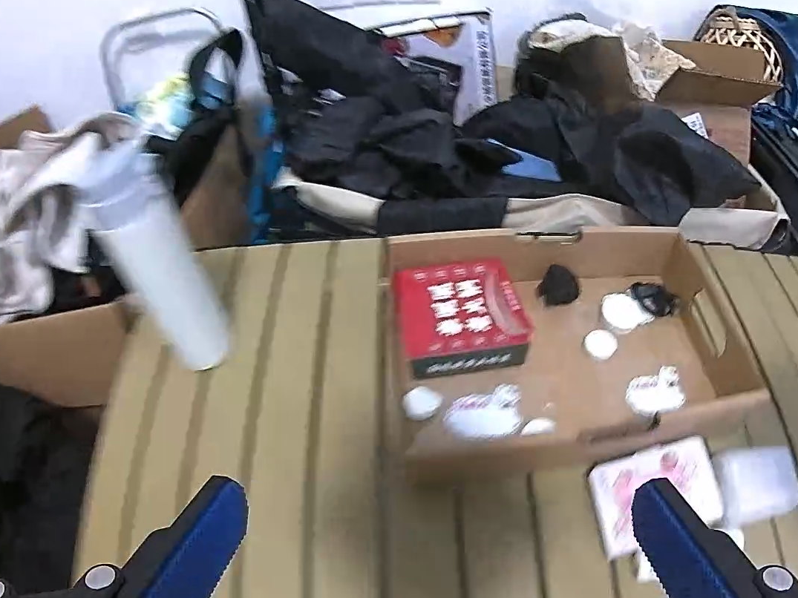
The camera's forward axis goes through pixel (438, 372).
**The camera defines the axes x right, y down, z forward. What's the position of the white cylinder relative to it in centimetres?**
-21.0, -5.6, 31.2

